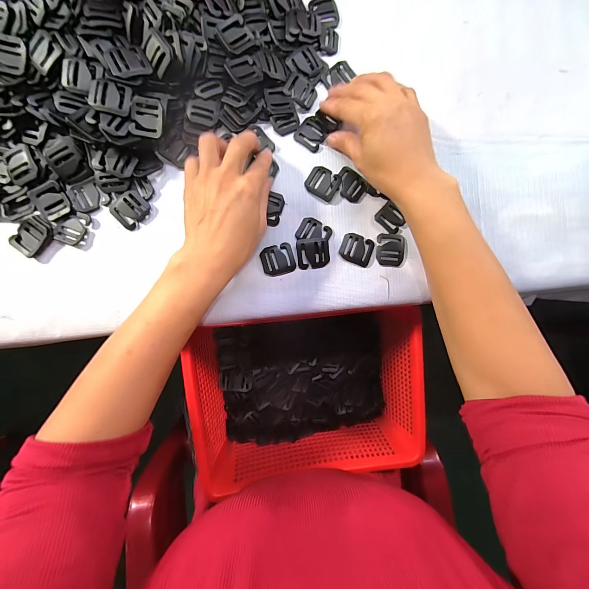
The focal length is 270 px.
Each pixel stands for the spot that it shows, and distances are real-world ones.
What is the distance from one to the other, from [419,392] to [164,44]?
1.583ft

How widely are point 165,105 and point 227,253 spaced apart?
6.81 inches

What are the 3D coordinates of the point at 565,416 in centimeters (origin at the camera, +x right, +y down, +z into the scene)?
(19.7, 8.9, 20.0)

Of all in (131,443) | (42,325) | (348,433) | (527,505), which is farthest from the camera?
(348,433)

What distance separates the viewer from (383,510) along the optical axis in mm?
197

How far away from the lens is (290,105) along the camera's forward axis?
296 millimetres

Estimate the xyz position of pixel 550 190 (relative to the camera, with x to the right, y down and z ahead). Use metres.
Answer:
(0.300, -0.121, 0.322)

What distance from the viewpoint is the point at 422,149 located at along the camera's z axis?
241mm

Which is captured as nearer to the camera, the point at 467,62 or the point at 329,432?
the point at 467,62

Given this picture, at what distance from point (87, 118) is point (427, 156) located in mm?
312

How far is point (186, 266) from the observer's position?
22.8 cm

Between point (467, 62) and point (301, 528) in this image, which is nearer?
point (301, 528)

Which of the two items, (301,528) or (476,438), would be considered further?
(476,438)

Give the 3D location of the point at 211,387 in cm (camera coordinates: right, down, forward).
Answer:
(-11.7, 13.0, 38.5)

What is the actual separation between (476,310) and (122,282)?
1.112 feet

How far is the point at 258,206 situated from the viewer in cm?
24.2

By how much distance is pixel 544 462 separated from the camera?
187mm

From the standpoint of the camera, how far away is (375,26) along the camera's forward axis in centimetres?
32.3

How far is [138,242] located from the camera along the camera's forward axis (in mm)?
288

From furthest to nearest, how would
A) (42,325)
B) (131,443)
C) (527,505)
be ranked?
(42,325) > (131,443) > (527,505)

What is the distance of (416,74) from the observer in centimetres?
32.2

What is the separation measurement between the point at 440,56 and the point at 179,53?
0.293m

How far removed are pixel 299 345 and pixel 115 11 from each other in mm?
416
